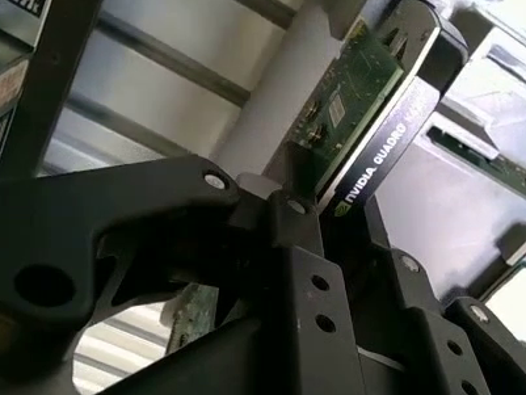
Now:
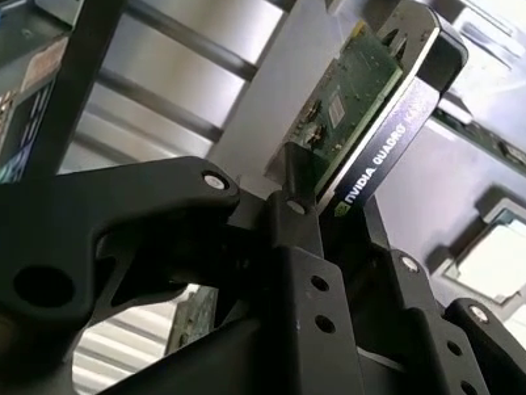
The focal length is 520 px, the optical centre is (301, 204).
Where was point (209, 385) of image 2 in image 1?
on the gripper
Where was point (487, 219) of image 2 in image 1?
[510, 261]
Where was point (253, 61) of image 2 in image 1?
[246, 84]
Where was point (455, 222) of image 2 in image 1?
[474, 262]
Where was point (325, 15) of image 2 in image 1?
[330, 34]
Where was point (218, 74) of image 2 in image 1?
[206, 98]
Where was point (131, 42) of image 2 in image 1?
[105, 64]
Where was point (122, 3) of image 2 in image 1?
[91, 19]
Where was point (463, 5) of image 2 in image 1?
[490, 24]
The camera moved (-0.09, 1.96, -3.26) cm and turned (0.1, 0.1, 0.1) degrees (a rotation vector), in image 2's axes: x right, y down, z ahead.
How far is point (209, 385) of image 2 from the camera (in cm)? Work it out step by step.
In image 1: it moves with the camera, so can't triangulate
Depth by eye ≈ 7.0 cm
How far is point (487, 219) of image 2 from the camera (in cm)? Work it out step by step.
In image 1: (510, 261)
Lens distortion: small
Without the rotation = (510, 261) rotated by (-0.1, -0.1, -0.1) degrees = (509, 262)
Shift in y = 262 - 219 = 43 px
Pixels from centre = 262 - 204 = 58 px
Depth = (focal length × move down - pixels from centre × move ahead) / shift = (520 × 1.96 - 58 × (-3.26)) / 43 = (1019.2 - (-189.08)) / 43 = 1208.28 / 43 = 28.1 cm
